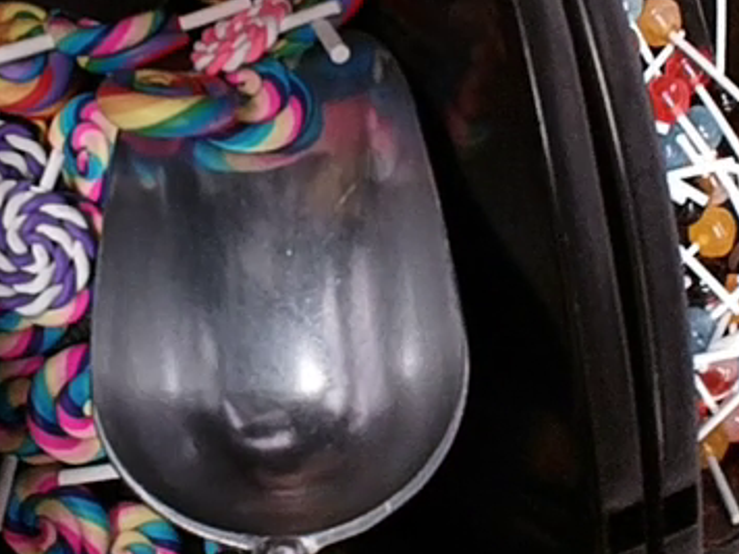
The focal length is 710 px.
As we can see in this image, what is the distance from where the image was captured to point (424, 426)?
0.347ft

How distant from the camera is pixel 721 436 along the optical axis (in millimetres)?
181

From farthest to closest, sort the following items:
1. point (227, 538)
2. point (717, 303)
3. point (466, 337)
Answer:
point (717, 303) > point (466, 337) > point (227, 538)

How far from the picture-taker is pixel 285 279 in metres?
0.116

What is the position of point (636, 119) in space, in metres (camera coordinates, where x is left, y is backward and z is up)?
(-0.039, -0.095, 0.022)

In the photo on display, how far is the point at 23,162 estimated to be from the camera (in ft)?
0.401

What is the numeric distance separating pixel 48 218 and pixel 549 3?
0.313 feet

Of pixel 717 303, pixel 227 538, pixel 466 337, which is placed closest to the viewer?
pixel 227 538

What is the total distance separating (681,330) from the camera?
96 millimetres

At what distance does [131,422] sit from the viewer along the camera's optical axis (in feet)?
0.327

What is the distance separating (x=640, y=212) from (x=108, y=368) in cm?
8.2

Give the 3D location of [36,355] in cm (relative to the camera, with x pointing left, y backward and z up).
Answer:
(6.5, -12.7, -1.7)

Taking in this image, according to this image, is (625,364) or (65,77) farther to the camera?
(65,77)

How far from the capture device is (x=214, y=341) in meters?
0.111

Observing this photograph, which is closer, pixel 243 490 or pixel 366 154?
pixel 243 490

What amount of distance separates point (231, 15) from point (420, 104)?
0.039 m

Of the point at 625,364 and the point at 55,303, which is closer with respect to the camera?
the point at 625,364

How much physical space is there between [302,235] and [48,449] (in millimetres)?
67

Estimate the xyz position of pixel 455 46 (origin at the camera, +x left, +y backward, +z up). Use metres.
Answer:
(-0.015, -0.110, 0.037)

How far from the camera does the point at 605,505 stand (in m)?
0.093

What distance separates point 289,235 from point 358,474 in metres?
0.042

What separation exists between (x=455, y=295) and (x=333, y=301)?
2.0 cm

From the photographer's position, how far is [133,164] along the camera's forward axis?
0.385ft
